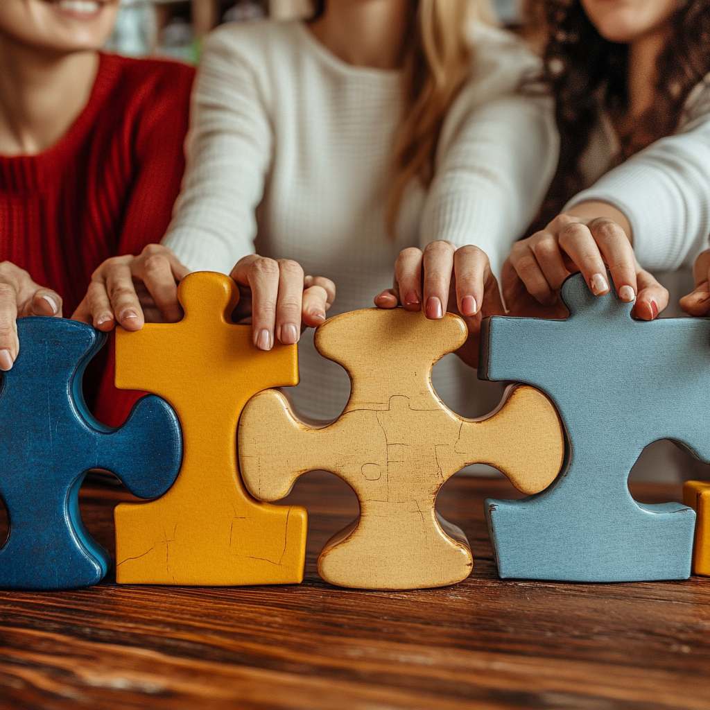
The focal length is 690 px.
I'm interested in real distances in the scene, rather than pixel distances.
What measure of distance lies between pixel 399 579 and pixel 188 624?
0.19 m

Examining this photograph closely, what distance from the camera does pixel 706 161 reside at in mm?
944

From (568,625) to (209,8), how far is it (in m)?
2.85

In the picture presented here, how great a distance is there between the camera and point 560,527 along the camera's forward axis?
65 centimetres

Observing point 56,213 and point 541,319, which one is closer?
point 541,319

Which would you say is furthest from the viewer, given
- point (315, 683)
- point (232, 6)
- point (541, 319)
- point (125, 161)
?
point (232, 6)

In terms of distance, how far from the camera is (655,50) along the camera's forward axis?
3.64 ft

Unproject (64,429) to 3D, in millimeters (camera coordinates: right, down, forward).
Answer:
(-271, 69, 646)

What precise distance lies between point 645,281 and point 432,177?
23.5 inches

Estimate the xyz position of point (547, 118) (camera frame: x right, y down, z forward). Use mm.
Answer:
(321, -394, 1157)

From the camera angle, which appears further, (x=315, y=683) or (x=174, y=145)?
(x=174, y=145)

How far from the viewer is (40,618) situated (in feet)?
1.89

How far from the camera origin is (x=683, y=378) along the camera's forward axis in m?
0.66

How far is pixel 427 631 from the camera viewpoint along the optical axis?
0.54 meters

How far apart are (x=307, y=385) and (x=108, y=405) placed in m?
0.46

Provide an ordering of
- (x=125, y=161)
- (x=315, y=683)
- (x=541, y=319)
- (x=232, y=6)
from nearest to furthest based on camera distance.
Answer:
(x=315, y=683)
(x=541, y=319)
(x=125, y=161)
(x=232, y=6)

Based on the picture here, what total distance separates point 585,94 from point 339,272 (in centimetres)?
51

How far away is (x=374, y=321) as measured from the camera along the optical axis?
0.65 m

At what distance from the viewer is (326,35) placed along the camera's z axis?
130cm

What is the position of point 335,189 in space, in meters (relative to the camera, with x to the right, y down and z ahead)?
(-0.04, -0.30, 1.25)

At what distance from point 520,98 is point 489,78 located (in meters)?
0.06

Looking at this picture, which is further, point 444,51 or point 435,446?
point 444,51

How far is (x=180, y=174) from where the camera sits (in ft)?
3.84
